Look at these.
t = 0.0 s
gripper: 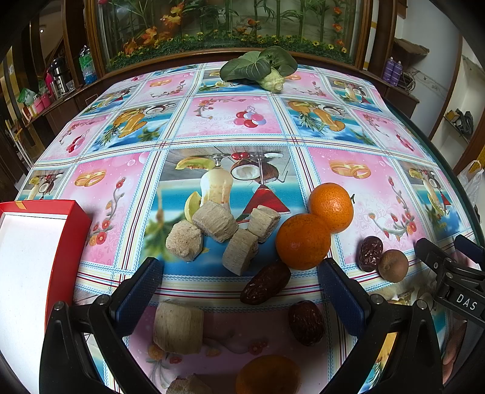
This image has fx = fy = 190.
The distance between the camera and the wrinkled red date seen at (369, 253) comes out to 9.8 cm.
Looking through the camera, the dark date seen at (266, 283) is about 9.1 cm away.
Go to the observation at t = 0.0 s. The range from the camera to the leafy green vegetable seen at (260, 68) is 24.9 cm.
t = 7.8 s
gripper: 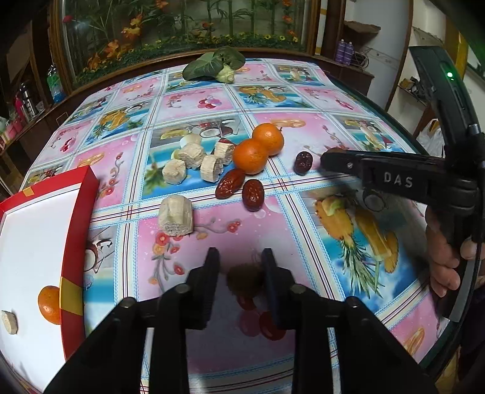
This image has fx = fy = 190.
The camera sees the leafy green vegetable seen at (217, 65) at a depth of 30.5 cm.
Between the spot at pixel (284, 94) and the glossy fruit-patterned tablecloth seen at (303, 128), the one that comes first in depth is the glossy fruit-patterned tablecloth seen at (303, 128).
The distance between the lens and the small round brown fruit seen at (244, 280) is 11.6 cm.
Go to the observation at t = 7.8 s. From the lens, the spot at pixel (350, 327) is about 5.2 cm away.
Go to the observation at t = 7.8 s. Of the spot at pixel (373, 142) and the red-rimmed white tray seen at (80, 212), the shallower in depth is the red-rimmed white tray seen at (80, 212).
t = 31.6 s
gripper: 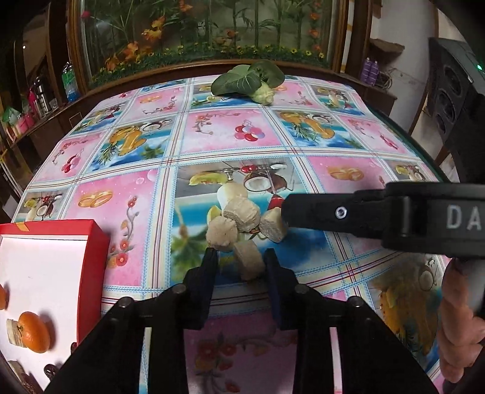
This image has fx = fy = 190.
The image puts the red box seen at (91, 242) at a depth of 9.9 cm.
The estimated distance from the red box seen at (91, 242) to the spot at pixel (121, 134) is 21.6 cm.
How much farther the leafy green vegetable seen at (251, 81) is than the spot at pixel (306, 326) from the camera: 22.1 cm.
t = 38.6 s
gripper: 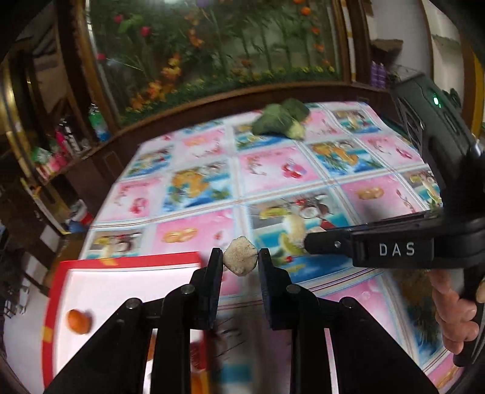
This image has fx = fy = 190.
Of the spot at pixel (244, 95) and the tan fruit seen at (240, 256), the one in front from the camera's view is the tan fruit seen at (240, 256).
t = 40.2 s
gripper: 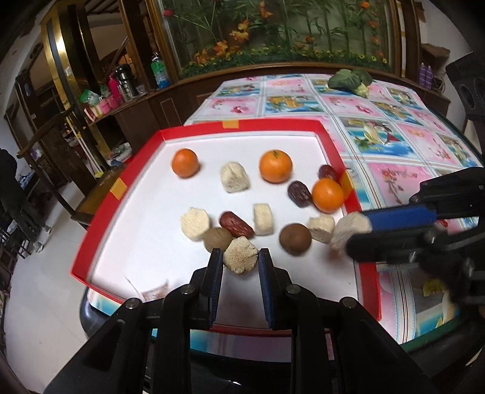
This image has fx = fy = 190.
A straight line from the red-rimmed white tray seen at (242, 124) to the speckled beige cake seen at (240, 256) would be 20.1 cm long.
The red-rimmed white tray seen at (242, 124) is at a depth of 25.4 cm.
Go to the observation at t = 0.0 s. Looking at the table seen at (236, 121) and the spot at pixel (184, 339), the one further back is the table seen at (236, 121).
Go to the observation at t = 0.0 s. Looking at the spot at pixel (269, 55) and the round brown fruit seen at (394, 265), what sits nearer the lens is the round brown fruit seen at (394, 265).
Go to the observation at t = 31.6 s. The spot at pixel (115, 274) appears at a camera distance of 11.0 cm.
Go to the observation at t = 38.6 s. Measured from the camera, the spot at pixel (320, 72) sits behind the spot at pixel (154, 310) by 90.9 cm.
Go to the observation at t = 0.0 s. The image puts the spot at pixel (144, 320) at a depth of 8.6 cm.
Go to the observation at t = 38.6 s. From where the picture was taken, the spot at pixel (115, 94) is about 92.6 cm away.
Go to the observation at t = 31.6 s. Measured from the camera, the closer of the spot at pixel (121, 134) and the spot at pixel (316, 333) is the spot at pixel (316, 333).
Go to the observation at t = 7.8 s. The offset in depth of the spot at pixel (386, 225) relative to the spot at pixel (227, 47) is -15.8 cm.
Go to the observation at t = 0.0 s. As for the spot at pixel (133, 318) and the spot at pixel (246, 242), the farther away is the spot at pixel (246, 242).
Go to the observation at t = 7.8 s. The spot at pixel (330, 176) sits 17.6 cm from the camera.
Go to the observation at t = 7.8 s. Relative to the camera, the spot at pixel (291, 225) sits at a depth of 14.1 cm.
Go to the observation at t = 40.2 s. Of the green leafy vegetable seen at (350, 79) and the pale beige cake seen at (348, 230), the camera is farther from the green leafy vegetable.
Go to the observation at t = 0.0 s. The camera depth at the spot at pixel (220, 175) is 15.4 cm.
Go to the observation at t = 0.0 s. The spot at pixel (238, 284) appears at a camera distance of 10.3 cm.
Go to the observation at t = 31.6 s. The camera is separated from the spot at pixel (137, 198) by 15.7 cm.
